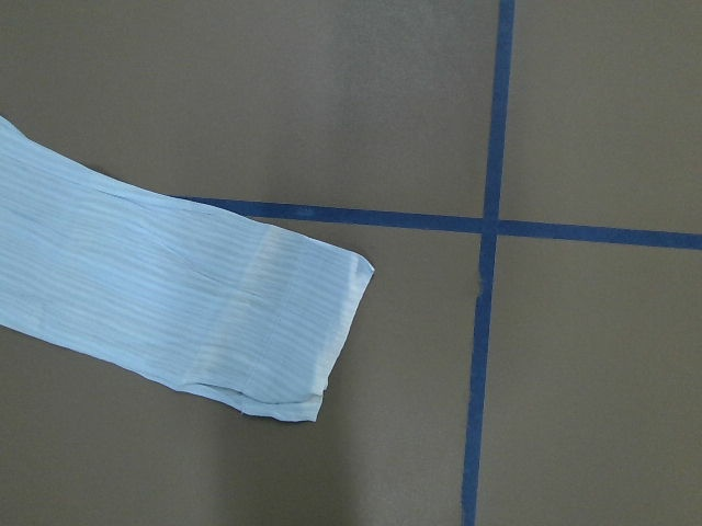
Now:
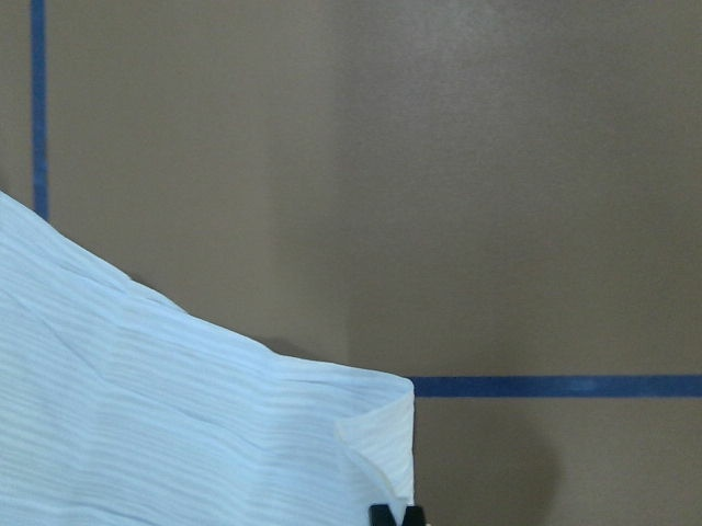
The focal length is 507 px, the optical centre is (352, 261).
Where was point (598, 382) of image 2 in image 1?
[319, 212]
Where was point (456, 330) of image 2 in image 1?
[232, 169]
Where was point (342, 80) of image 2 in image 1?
out of view
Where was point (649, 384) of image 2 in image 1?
[351, 215]
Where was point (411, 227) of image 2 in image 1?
[211, 93]
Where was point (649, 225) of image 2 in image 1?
[365, 111]
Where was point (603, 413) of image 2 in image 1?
[320, 233]
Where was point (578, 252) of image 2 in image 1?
[318, 124]
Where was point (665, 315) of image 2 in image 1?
[366, 171]
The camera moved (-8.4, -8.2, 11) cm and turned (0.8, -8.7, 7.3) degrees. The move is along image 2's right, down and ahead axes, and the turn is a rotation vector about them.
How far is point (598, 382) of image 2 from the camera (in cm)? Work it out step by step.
In image 1: (319, 212)
Lens distortion: small
With the camera's turn undone = (319, 212) rotated by (-0.8, 8.7, -7.3) degrees = (390, 219)
Shift in x = 390 - 598 = -208 px
Pixels from centre = 390 - 352 = 38 px
Depth = (focal length * move right - pixels from centre * move ahead) / shift = (507 * (-8.4) - 38 * 11) / (-208) = (-4258.8 - 418) / (-208) = -4676.8 / (-208) = 22.5 cm
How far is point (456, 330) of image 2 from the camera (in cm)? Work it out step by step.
In image 1: (232, 169)
Lens distortion: small
With the camera's turn undone = (232, 169) rotated by (-0.8, 8.7, -7.3) degrees = (301, 189)
Shift in x = 301 - 456 = -155 px
Pixels from centre = 301 - 352 = -51 px
Depth = (focal length * move right - pixels from centre * move ahead) / shift = (507 * (-8.4) - (-51) * 11) / (-155) = (-4258.8 - (-561)) / (-155) = -3697.8 / (-155) = 23.9 cm
